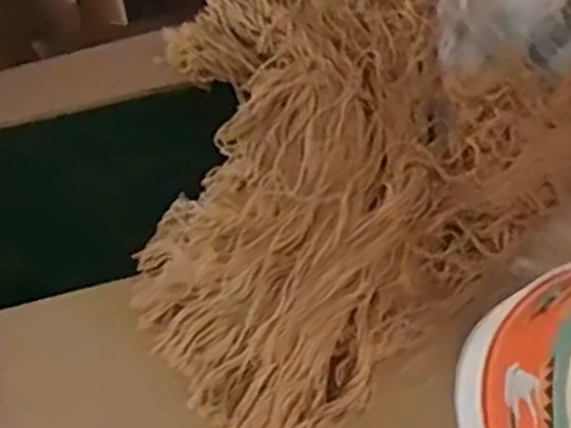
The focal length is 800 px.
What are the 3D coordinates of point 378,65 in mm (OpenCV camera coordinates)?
(70, -112, 598)

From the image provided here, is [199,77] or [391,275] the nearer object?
[391,275]

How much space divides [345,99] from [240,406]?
0.23 m

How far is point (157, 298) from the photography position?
59.9cm

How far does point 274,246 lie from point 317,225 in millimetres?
33

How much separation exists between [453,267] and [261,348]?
148 mm

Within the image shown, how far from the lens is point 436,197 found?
0.56m

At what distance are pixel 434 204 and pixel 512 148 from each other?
72mm

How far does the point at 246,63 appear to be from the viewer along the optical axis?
2.069 ft

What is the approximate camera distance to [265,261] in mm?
556

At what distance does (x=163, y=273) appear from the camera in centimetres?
59.6

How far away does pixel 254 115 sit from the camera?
579 millimetres

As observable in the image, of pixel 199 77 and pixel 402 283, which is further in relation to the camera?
pixel 199 77

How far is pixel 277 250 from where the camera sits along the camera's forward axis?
21.85 inches

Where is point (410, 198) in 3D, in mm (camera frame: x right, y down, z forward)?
(87, -10, 550)

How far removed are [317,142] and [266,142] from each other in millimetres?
36

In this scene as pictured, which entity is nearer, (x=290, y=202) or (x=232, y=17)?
(x=290, y=202)

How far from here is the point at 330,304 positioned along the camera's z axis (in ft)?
1.80

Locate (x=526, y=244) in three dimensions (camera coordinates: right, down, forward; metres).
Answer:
(0.176, 0.023, 0.573)

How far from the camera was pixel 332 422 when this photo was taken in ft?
1.87

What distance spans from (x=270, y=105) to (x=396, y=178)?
10.6cm
